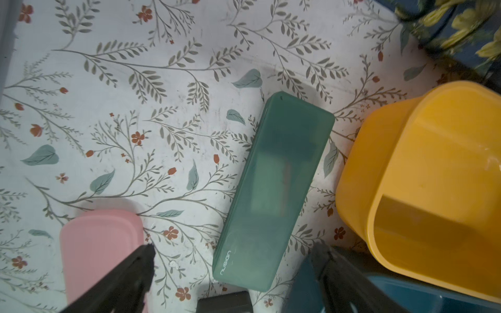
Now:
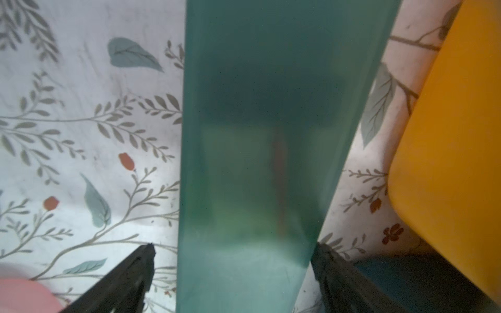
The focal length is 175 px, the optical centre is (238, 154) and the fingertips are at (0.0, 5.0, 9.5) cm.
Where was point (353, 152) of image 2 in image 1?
[320, 179]
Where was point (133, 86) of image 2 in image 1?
[231, 128]
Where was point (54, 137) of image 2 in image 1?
[190, 140]
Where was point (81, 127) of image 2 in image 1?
[203, 139]
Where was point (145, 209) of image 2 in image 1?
[215, 185]
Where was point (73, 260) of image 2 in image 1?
[165, 207]
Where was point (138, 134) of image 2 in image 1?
[226, 147]
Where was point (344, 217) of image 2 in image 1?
[313, 215]
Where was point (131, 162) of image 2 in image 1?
[218, 159]
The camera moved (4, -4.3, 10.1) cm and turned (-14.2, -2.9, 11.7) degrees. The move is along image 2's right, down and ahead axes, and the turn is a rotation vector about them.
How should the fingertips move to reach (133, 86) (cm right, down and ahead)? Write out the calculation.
Same point in image 1: (231, 128)
Lens distortion: small
Without the rotation = (231, 128) rotated by (14.2, 2.9, -11.7) degrees = (230, 83)
Shift in x = 230 - 133 = 97 px
Pixels from centre = 230 - 238 = -8 px
Depth = (focal length · move right - pixels from centre · move ahead) / shift = (175 · 4 - (-8) · 10.1) / 97 = (700 - (-80.8)) / 97 = 780.8 / 97 = 8.0 cm
Right of the camera ≈ -4.8 cm
Down from the camera ≈ -2.9 cm
From the fingertips = (right, down, depth) - fingertips = (-4.8, -2.9, 8.0) - (0.0, 5.0, 9.5) = (-4.8, -7.9, -1.5) cm
Between the fingers? no
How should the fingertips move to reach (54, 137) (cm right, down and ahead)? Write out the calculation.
Same point in image 1: (190, 140)
Lens distortion: small
Without the rotation = (190, 140) rotated by (14.2, 2.9, -11.7) degrees = (191, 105)
Shift in x = 191 - 54 = 137 px
Pixels from centre = 191 - 238 = -47 px
Depth = (focal length · move right - pixels from centre · move ahead) / shift = (175 · 4 - (-47) · 10.1) / 137 = (700 - (-474.7)) / 137 = 1174.7 / 137 = 8.6 cm
Right of the camera = (x - centre x) · depth / focal length = (54 - 238) · 8.6 / 175 = -9.0 cm
Down from the camera = (y - centre y) · depth / focal length = (137 - 154) · 8.6 / 175 = -0.8 cm
From the fingertips = (right, down, depth) - fingertips = (-9.0, -0.8, 8.6) - (0.0, 5.0, 9.5) = (-9.0, -5.8, -0.9) cm
Between the fingers? no
